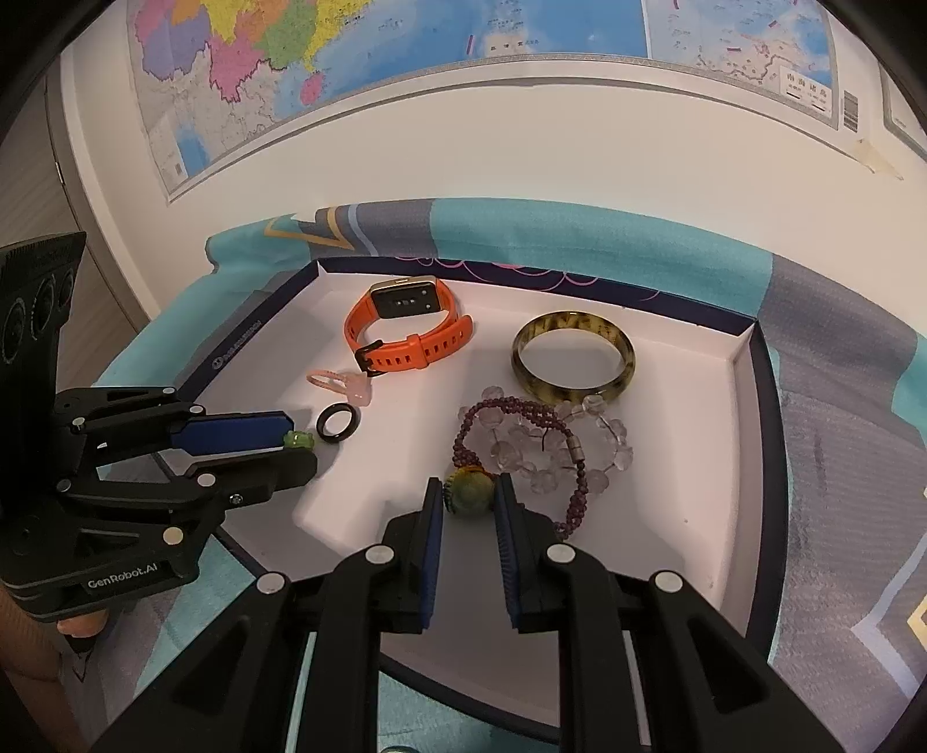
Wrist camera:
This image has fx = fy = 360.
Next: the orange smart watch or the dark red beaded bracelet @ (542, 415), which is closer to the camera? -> The dark red beaded bracelet.
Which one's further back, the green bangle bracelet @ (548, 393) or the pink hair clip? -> The pink hair clip.
